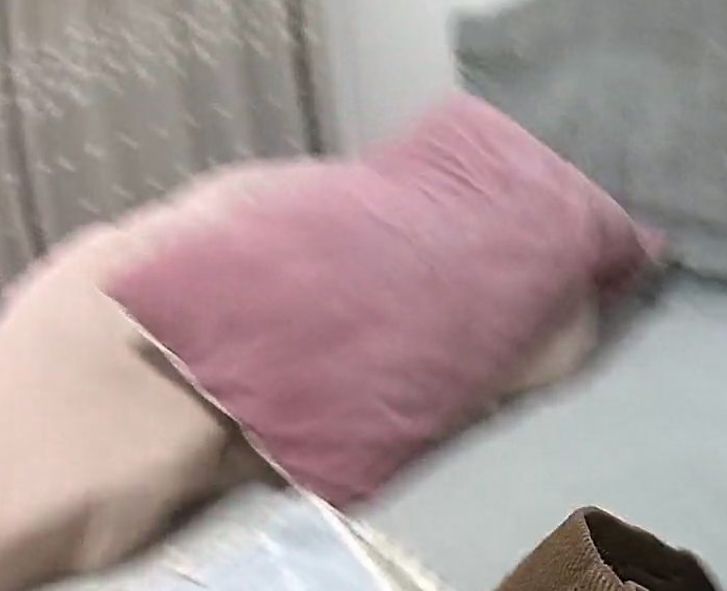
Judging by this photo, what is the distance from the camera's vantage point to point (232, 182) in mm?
987

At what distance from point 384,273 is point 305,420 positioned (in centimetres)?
18.2

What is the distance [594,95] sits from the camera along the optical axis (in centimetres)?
114.3

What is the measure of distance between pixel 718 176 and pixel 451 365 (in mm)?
551

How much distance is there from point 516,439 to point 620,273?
15.67 inches

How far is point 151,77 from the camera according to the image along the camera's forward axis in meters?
2.242

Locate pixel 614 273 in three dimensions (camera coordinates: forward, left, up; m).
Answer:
(0.887, -0.355, 0.041)

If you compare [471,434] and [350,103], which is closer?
[471,434]

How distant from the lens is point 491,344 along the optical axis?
721 mm

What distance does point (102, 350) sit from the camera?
30.66 inches

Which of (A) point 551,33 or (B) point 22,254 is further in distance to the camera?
(B) point 22,254

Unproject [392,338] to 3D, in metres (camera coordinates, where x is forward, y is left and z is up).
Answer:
(0.682, -0.031, -0.045)

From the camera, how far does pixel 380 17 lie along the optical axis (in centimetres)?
209.3

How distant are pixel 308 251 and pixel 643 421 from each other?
1.327 feet

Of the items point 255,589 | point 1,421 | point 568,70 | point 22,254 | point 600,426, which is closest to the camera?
point 255,589

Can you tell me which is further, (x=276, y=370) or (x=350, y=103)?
(x=350, y=103)

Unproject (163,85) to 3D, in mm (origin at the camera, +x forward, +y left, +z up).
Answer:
(2264, 778, 809)

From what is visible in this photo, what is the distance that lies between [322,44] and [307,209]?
1.937 m

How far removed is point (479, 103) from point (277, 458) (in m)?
0.648

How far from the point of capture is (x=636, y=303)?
0.921 meters

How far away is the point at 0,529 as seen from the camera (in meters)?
0.631

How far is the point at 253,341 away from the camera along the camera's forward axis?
2.240ft

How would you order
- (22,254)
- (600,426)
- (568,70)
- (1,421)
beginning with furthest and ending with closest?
(22,254)
(568,70)
(1,421)
(600,426)
